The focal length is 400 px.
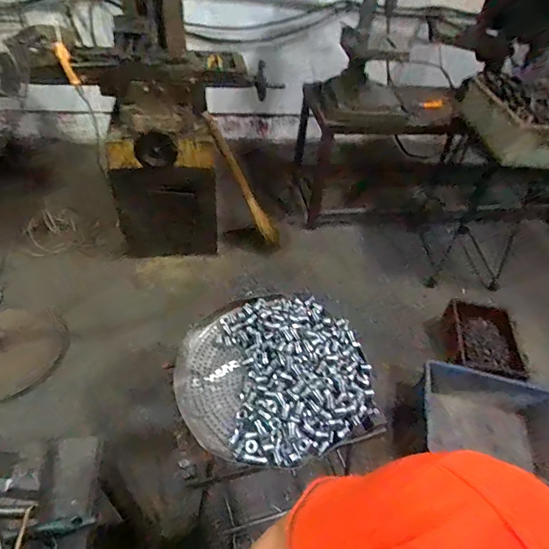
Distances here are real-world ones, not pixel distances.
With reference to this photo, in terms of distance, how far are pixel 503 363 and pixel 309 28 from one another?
2.060 m

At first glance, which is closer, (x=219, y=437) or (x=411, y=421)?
(x=219, y=437)

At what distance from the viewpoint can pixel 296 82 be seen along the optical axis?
253.4 centimetres

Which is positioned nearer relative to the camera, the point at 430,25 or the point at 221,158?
the point at 221,158

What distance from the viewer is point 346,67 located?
82.96 inches

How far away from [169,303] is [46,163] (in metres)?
0.910

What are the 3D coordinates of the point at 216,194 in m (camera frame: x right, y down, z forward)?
(-0.272, -0.373, 1.888)

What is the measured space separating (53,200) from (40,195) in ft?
0.210

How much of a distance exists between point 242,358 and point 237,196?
3.815 ft

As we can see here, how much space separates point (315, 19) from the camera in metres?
2.293

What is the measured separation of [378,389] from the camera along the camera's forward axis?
1619 millimetres

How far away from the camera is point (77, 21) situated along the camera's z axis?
2.207m

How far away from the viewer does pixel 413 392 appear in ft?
5.052

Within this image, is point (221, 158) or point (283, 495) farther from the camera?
point (221, 158)

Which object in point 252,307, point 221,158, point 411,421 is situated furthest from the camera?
point 221,158

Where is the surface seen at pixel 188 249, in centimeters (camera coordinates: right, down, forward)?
(-44.8, -12.8, 210.9)

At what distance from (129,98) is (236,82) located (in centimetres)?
43.5

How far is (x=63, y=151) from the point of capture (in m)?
1.925

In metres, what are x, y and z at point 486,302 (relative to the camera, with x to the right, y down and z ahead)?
(0.937, 0.126, 1.789)

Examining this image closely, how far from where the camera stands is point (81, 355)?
164.9 cm

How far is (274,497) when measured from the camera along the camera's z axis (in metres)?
1.292

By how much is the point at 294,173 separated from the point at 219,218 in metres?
0.796

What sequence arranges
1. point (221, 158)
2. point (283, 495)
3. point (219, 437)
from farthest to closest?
point (221, 158) → point (283, 495) → point (219, 437)
